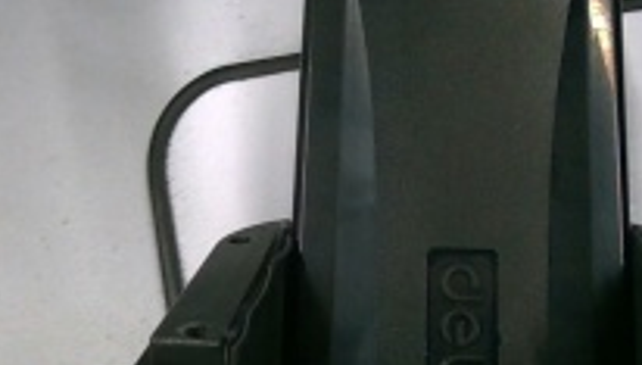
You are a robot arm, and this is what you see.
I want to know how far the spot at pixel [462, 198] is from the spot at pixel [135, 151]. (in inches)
2.9 in
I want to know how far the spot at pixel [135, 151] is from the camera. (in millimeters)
136 mm
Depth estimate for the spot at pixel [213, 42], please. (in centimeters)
14.1 cm
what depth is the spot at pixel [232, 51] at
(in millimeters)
140 mm
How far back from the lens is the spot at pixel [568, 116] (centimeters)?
8.6 cm
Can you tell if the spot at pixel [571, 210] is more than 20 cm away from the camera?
No
